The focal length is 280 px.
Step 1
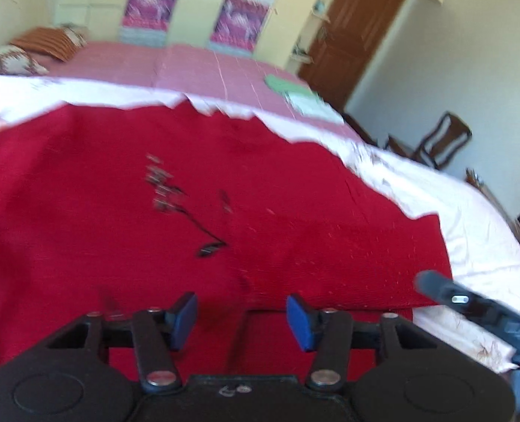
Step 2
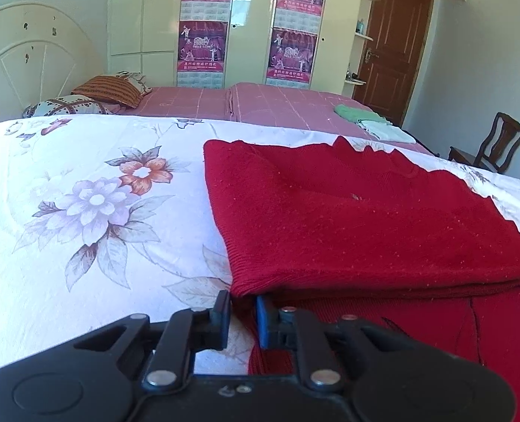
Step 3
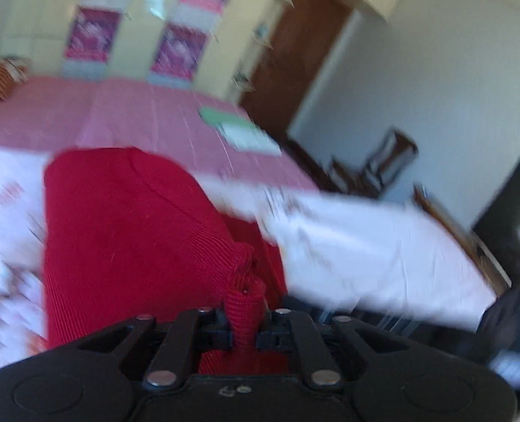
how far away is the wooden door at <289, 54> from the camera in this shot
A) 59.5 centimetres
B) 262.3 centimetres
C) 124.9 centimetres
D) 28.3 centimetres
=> B) 262.3 centimetres
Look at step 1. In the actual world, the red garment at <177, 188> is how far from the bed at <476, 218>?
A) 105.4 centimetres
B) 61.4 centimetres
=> B) 61.4 centimetres
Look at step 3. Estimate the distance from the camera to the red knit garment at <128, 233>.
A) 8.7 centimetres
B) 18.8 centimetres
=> B) 18.8 centimetres
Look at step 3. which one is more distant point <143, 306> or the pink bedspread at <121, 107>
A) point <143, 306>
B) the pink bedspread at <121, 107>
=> B) the pink bedspread at <121, 107>
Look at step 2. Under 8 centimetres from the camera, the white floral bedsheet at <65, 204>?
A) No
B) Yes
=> A) No
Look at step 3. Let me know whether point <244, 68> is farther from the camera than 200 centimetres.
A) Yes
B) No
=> A) Yes
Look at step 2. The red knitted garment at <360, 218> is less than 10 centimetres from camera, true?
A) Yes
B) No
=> B) No
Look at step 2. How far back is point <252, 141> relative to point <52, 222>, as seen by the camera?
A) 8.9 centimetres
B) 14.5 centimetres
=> B) 14.5 centimetres
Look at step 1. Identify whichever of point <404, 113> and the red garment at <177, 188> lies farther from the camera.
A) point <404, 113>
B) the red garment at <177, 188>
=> A) point <404, 113>
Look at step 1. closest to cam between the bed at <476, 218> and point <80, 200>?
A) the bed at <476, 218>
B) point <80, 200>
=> B) point <80, 200>
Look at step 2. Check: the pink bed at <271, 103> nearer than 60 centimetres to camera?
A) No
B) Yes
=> A) No
